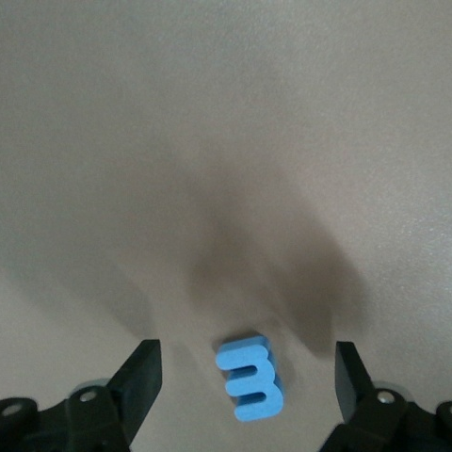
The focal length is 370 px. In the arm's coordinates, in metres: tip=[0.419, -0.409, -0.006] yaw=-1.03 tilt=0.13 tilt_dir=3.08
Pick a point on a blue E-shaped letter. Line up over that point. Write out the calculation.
Blue E-shaped letter: pixel (250, 378)
Where the gripper would land: (247, 368)
Gap right in the image ~ 0.001 m
Gap up in the image ~ -0.002 m
Image right, in the arm's axes = (cos(yaw), sin(yaw)) = (cos(-1.03), sin(-1.03)) = (0.515, -0.857)
Image up, in the arm's axes = (-sin(yaw), cos(yaw)) = (0.857, 0.515)
Move = gap right * image right + gap up * image up = 0.001 * (0.515, -0.857) + (-0.002) * (0.857, 0.515) = (-0.001, -0.002) m
New position = tip + move = (0.419, -0.409) + (-0.001, -0.002) = (0.418, -0.411) m
Length of the move = sqrt((-0.001)**2 + (-0.002)**2) = 0.002 m
Lined up before moving (within 0.02 m)? 0.002 < 0.02, so yes
